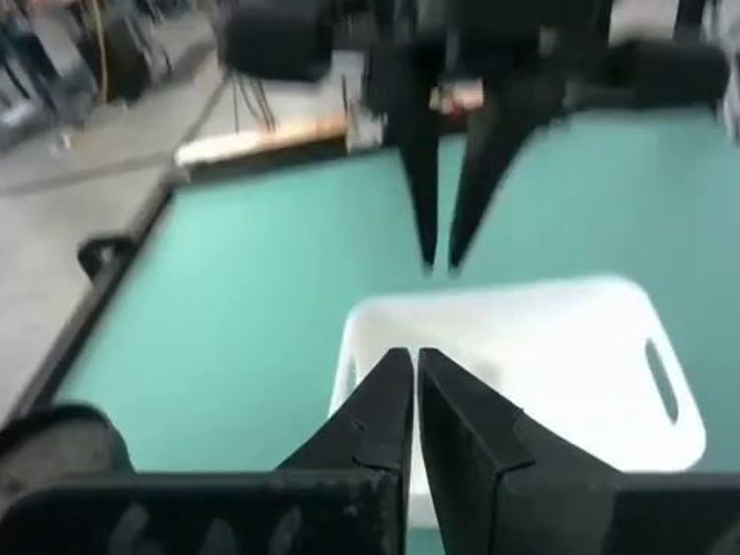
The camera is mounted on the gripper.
Distance from camera: which is greater, pixel (267, 347) or pixel (430, 51)? Return JSON.
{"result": "pixel (267, 347)"}

From this vantage point, how far off is the basket at pixel (549, 355)? Use inches. Return JSON.
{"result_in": 14.4}

